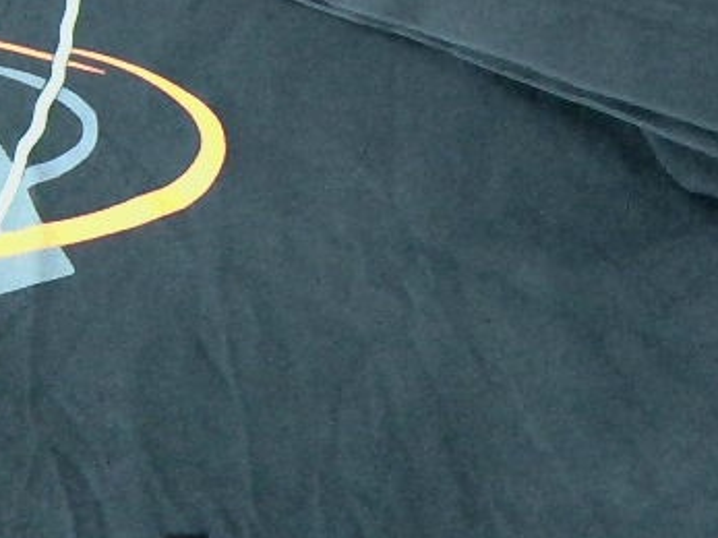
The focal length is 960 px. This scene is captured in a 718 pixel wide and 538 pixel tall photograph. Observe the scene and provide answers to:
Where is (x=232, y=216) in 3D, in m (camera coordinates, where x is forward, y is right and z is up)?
(0.250, -0.033, 0.014)

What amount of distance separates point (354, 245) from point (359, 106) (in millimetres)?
35

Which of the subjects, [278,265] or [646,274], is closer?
[646,274]

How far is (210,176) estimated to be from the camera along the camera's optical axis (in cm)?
25.4

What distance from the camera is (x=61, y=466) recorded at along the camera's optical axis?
261mm

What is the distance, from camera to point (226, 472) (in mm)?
245

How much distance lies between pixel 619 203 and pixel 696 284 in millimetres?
25

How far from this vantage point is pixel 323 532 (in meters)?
0.234

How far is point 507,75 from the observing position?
218mm

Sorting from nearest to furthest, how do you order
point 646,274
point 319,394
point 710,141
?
point 710,141, point 646,274, point 319,394

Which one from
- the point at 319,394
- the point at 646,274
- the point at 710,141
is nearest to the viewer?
the point at 710,141

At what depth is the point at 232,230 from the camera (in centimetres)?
25.0

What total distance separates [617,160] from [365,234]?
0.209 feet

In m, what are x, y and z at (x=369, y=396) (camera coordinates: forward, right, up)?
(0.234, 0.003, -0.031)

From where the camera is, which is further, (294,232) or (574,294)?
(294,232)

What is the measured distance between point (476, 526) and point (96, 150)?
14.2cm

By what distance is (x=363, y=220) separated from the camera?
238 millimetres

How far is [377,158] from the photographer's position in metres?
0.238

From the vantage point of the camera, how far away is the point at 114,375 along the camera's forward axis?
0.258 m

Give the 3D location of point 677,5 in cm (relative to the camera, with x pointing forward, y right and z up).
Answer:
(19.7, 6.8, 5.6)

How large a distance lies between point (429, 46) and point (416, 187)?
3.6 cm

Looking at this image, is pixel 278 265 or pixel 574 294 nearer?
pixel 574 294

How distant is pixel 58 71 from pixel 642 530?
19.5cm
